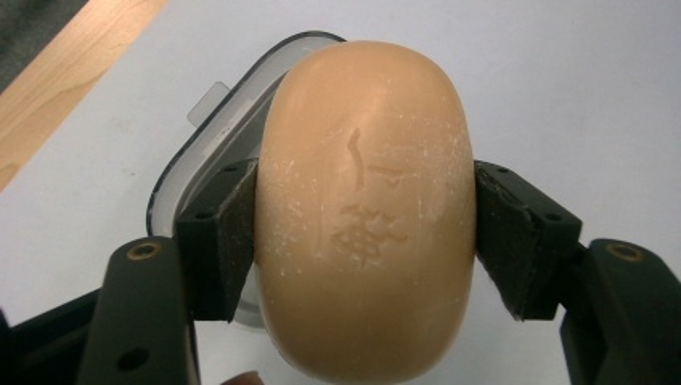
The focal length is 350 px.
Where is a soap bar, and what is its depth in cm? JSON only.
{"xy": [365, 191], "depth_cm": 7.6}
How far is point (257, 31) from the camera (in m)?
0.212
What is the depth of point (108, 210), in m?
0.194
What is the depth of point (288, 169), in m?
0.081
